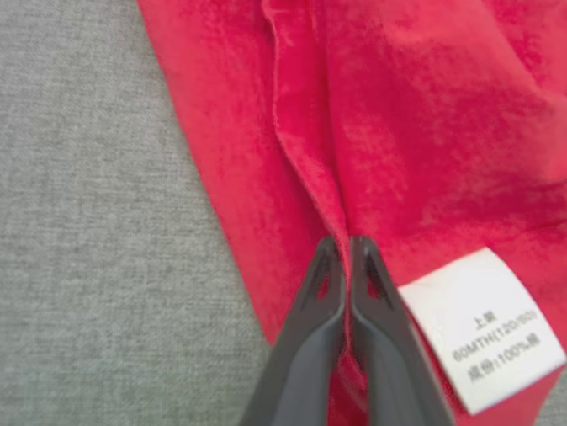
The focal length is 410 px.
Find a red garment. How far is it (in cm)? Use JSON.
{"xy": [422, 95], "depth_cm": 10.3}
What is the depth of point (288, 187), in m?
0.119
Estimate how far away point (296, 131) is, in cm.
12.1
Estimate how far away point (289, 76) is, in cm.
12.4
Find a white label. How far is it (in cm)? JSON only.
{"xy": [512, 363], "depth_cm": 9.0}
